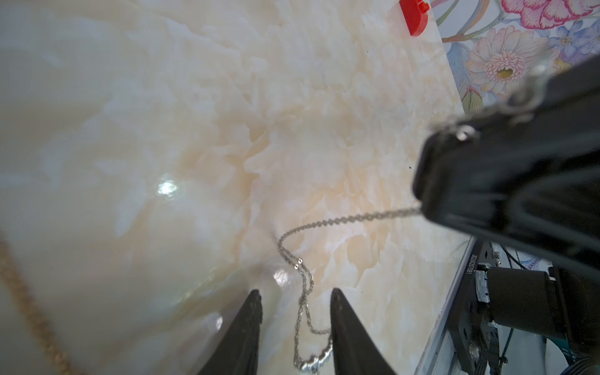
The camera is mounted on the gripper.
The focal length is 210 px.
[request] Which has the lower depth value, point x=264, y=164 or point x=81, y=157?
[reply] point x=81, y=157
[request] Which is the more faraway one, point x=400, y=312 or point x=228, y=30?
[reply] point x=400, y=312
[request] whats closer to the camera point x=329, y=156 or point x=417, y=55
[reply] point x=329, y=156
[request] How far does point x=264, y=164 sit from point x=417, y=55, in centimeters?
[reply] 31.5
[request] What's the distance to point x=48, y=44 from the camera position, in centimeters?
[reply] 7.2
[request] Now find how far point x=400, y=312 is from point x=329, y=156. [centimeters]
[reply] 13.2
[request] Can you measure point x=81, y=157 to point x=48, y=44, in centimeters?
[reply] 3.8
